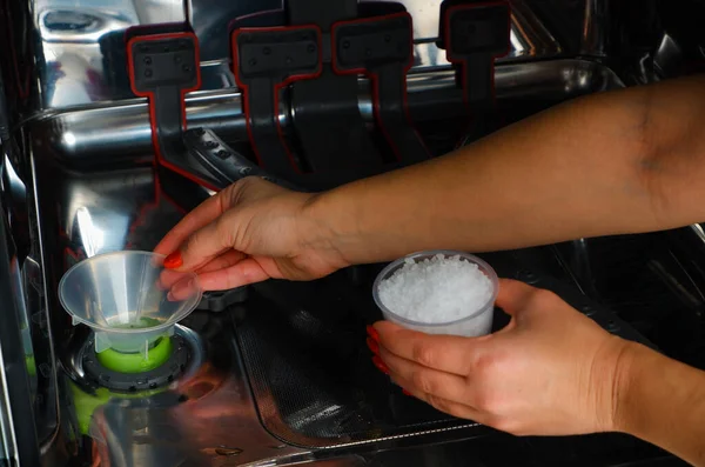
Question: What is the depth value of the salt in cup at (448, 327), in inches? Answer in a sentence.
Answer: The salt in cup at (448, 327) is at a depth of 40.6 in.

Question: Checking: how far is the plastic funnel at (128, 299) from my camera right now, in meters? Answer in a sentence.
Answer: The camera is separated from the plastic funnel at (128, 299) by 1.156 m.

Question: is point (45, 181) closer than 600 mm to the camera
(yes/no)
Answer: no

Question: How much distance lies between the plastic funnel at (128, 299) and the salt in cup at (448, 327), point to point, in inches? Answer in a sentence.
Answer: In the real scene, the plastic funnel at (128, 299) and the salt in cup at (448, 327) are separated by 9.9 in, point to point.

